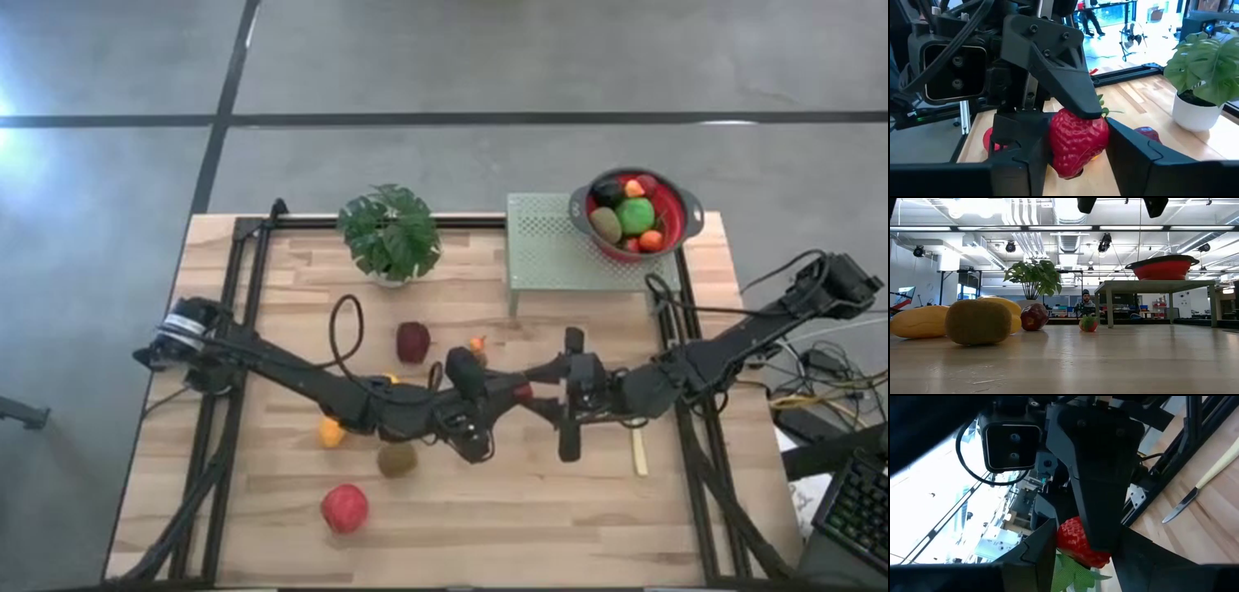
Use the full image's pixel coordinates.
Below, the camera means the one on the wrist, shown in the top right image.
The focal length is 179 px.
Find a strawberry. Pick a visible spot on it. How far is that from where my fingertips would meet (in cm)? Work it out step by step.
Where the fingertips would meet: pixel (1081, 127), depth ≈ 10.9 cm
Strawberry: pixel (1078, 140), depth ≈ 8.3 cm
Ahead = object depth − fingertip depth = 8.3 − 10.9 = -2.6 cm
Right of the fingertips ≈ -0.4 cm
Down from the fingertips ≈ 0.2 cm
Straight-line distance = √(ahead² + right² + down²) = √((-2.6)² + (-0.4)² + 0.2²) = 2.6 cm
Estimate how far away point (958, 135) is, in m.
0.545
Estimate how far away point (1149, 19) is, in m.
4.007
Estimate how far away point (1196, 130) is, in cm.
41.5
